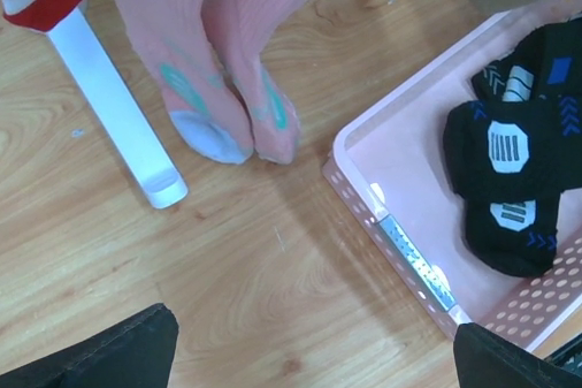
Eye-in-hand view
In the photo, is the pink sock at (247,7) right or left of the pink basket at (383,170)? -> left
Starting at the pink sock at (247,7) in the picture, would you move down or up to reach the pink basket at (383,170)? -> down
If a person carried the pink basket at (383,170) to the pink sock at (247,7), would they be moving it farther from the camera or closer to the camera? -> closer
